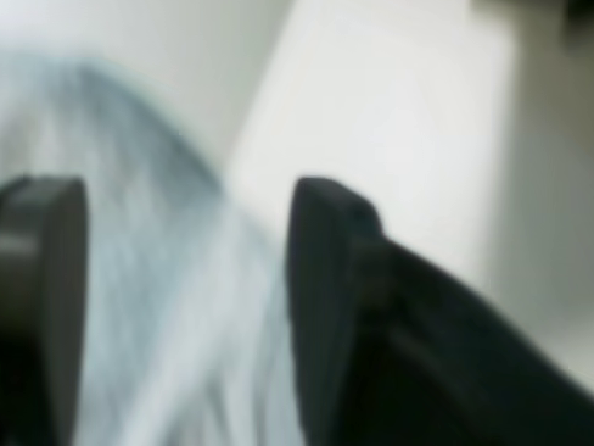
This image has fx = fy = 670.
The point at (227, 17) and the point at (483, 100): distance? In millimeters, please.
I'd say 111 mm.
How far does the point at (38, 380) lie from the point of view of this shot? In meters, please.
The depth is 0.085 m.
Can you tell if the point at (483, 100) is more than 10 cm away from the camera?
Yes
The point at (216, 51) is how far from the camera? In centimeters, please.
28.8 cm from the camera.
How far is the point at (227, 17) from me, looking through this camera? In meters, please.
The camera is 0.292 m from the point at (227, 17).
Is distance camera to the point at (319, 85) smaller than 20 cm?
No
